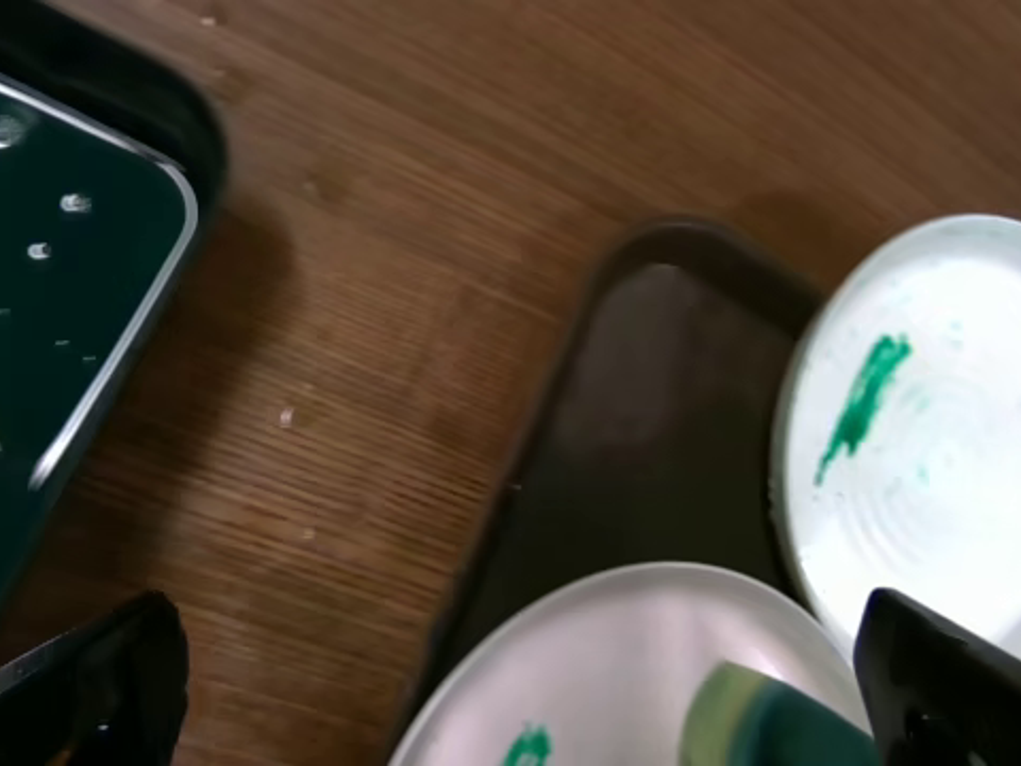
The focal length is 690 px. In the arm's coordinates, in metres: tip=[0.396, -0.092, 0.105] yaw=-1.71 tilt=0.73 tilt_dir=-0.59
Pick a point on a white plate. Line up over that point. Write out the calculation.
White plate: pixel (977, 501)
Spot straight below the gripper: (373, 568)
Gap right in the image ≈ 0.249 m
Gap up in the image ≈ 0.023 m
Image right, in the arm's axes = (cos(yaw), sin(yaw)) = (cos(-1.71), sin(-1.71)) = (-0.139, -0.990)
Image up, in the arm's axes = (-sin(yaw), cos(yaw)) = (0.990, -0.139)
Move = gap right × image right + gap up × image up = 0.249 × (-0.139, -0.990) + 0.023 × (0.990, -0.139) = (-0.012, -0.250) m
Target = tip + move = (0.396, -0.092) + (-0.012, -0.250) = (0.384, -0.342) m
Length of the move = √((-0.012)² + (-0.250)²) = 0.250 m
Lined up already (within 0.02 m)? 0.250 ≥ 0.02, so no
